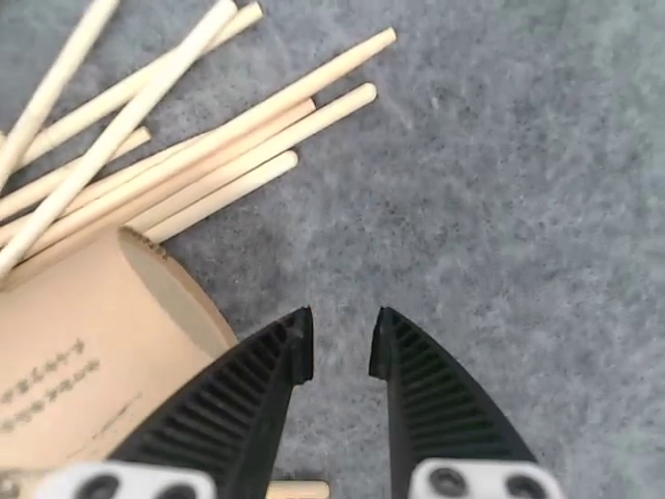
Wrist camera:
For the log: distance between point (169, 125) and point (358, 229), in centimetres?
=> Estimated: 6.8 cm.
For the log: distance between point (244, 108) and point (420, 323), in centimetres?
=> Estimated: 8.9 cm.
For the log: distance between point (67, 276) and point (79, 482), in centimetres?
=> Estimated: 5.5 cm.
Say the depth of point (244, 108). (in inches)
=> Roughly 5.8 in from the viewpoint.
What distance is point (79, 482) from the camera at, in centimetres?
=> That's 7.0 cm.
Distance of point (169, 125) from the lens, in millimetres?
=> It's about 150 mm away.
